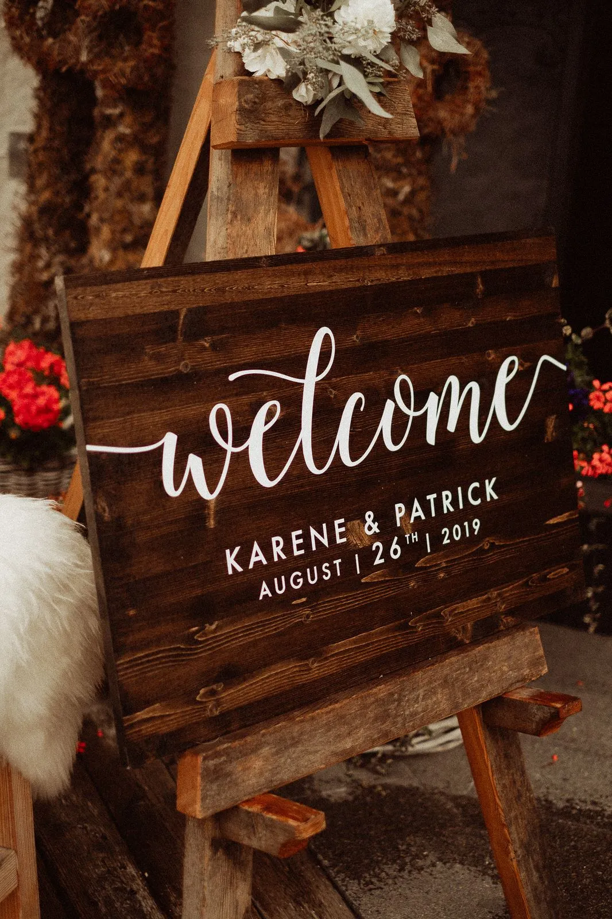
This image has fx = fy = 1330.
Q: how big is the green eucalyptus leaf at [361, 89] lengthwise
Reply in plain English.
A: I make the green eucalyptus leaf at [361, 89] about 0.4 feet.
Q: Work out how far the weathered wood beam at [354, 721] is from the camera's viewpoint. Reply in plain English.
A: Approximately 7.0 feet.
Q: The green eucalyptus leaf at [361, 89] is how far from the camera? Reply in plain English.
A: The depth is 7.0 feet.
